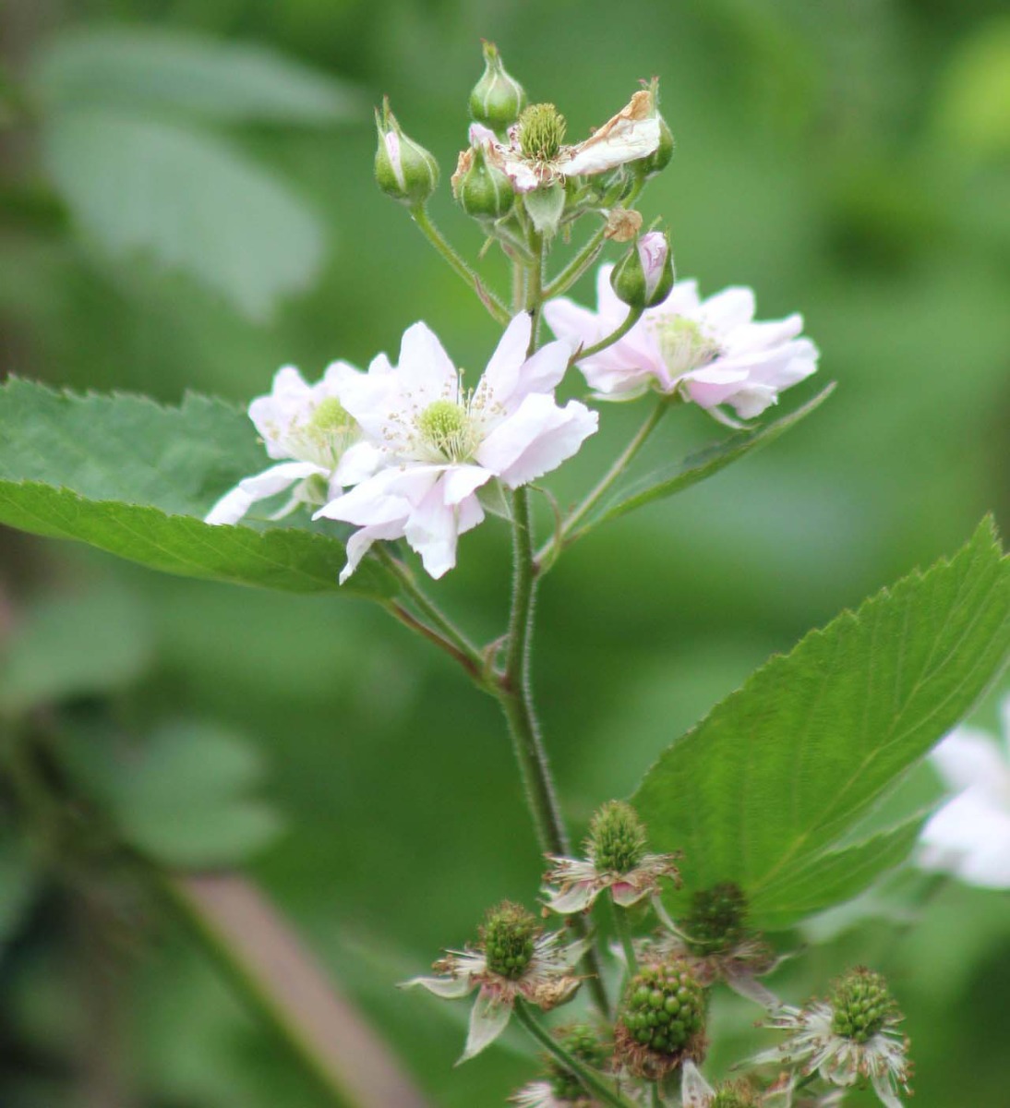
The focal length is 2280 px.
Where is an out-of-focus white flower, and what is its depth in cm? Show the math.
Location: (688, 348)
Edges: (550, 326), (816, 366)
Span in the image = sqrt((816 - 550)**2 + (366 - 326)**2) = 269 px
True span ~ 2.9 cm
Depth = focal length * true span / span in the image = 2280 * 2.9 / 269 = 24.6 cm
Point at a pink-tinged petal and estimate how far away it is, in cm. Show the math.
Location: (259, 489)
Edges: (204, 519), (320, 465)
Span in the image = sqrt((320 - 204)**2 + (519 - 465)**2) = 128 px
True span ~ 1.3 cm
Depth = focal length * true span / span in the image = 2280 * 1.3 / 128 = 23.2 cm
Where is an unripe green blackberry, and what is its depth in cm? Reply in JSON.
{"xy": [664, 1007], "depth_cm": 21.0}
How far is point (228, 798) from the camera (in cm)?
33.7
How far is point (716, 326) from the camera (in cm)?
25.2
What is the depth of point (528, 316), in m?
0.221
